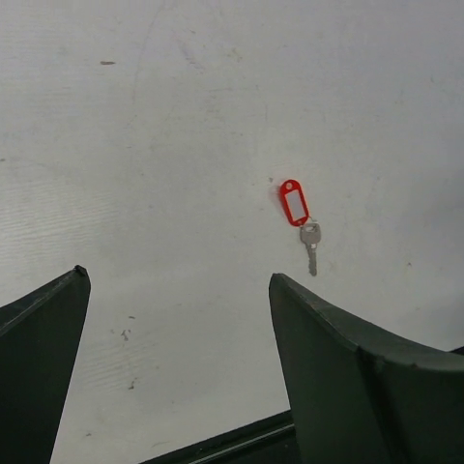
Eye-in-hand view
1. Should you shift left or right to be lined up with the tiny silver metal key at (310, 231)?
Right
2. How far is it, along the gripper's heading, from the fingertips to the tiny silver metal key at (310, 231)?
Approx. 16.5 cm
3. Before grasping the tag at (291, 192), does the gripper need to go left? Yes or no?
No
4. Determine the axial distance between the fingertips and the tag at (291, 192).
Approx. 18.8 cm
